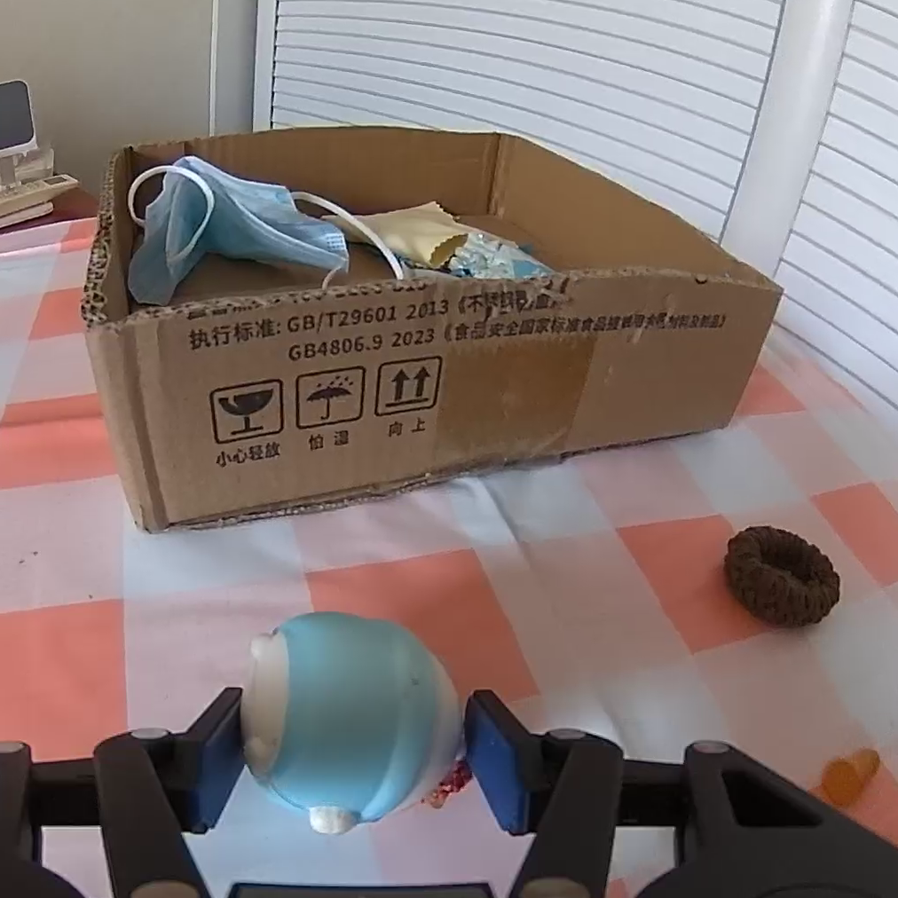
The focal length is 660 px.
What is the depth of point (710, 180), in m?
0.43
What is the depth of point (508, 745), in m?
0.11
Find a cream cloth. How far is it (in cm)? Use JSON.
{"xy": [412, 231], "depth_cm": 30.9}
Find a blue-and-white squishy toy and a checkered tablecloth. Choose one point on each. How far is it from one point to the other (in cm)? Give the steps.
Blue-and-white squishy toy: at (345, 732), depth ~ 12.2 cm
Checkered tablecloth: at (30, 590), depth ~ 18.9 cm
Gap across the image ~ 10.3 cm
Depth gap = 18.9 - 12.2 = 6.7 cm
Distance = sqrt(gap across the image**2 + depth gap**2) = sqrt(10.3**2 + 6.7**2) = 12.3 cm
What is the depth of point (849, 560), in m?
0.22
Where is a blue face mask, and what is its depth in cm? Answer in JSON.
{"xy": [225, 217], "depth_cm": 28.0}
